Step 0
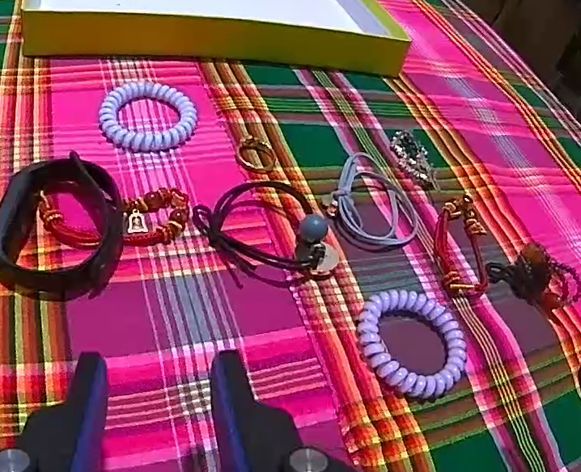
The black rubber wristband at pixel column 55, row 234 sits 19.7 cm from the camera.
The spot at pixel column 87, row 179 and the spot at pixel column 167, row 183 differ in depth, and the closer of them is the spot at pixel column 87, row 179.
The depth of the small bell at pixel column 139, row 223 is 21.5 cm.
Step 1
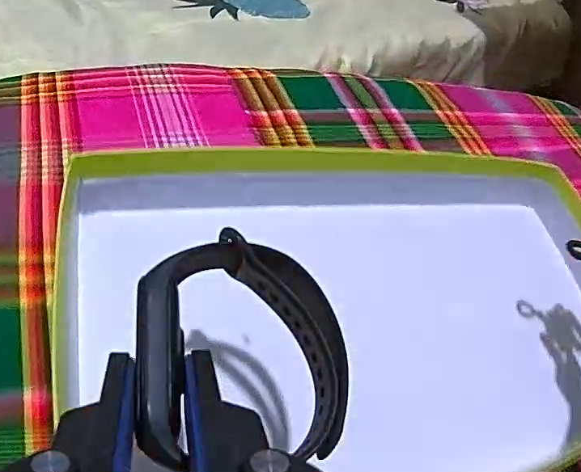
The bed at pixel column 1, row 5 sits 45.1 cm from the camera.
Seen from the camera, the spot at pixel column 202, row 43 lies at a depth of 46.2 cm.
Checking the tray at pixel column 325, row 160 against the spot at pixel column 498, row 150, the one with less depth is the tray at pixel column 325, row 160.
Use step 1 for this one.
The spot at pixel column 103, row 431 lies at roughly 8.0 cm from the camera.
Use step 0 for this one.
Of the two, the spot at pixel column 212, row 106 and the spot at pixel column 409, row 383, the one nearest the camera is the spot at pixel column 409, row 383.
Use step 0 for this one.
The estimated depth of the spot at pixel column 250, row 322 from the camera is 20.0 cm.
